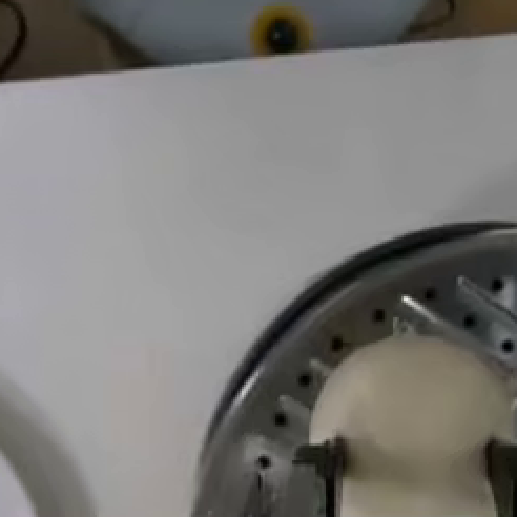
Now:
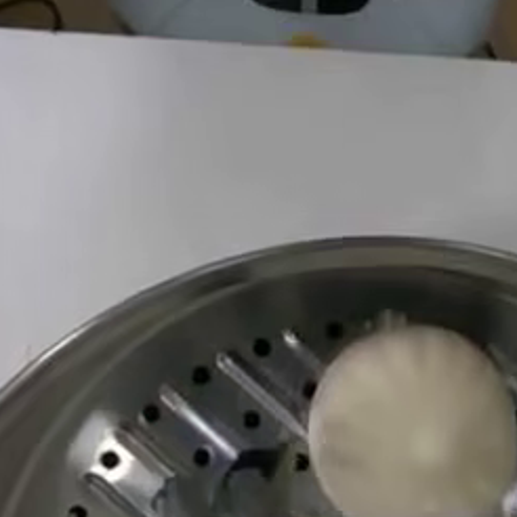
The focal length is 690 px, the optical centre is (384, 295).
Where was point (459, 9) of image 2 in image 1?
out of view
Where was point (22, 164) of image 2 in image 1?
[110, 191]
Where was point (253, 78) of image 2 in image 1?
[289, 84]
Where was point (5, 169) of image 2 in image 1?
[96, 197]
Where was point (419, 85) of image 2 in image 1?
[428, 67]
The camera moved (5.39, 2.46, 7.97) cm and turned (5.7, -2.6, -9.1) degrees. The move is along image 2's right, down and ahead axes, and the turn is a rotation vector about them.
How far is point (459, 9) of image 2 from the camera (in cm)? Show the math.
Match in image 1: out of view, so can't triangulate
Depth ~ 96.9 cm
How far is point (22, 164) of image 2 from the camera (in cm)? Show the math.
Match in image 1: (110, 191)
Lens distortion: small
With the camera's turn undone = (110, 191) rotated by (-5.7, 2.6, 9.1) degrees = (163, 223)
Shift in x = 163 - 22 = 141 px
Pixels from centre = 163 - 384 = -221 px
Depth = (focal length * move right - pixels from centre * move ahead) / shift = (690 * 5.39 - (-221) * 7.97) / 141 = (3719.1 - (-1761.37)) / 141 = 5480.47 / 141 = 38.9 cm
